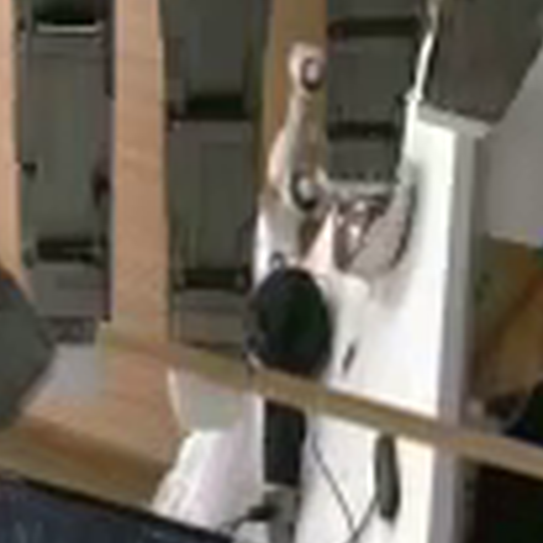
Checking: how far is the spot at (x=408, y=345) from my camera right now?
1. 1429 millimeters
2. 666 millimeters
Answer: 2. 666 millimeters
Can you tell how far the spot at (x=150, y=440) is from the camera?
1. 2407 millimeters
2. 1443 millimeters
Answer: 1. 2407 millimeters
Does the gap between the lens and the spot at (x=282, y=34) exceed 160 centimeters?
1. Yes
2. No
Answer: 1. Yes
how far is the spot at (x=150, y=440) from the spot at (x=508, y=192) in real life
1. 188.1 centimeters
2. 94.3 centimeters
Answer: 1. 188.1 centimeters
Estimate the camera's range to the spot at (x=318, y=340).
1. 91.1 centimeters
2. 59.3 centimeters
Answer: 1. 91.1 centimeters
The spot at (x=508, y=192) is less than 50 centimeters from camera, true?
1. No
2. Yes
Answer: 1. No
